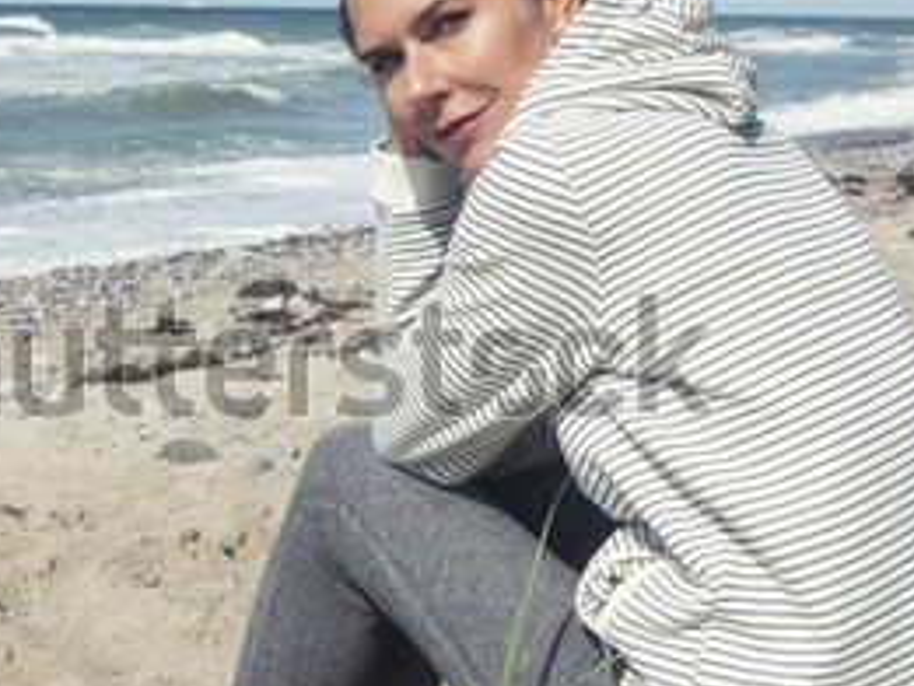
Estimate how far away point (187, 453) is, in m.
5.092
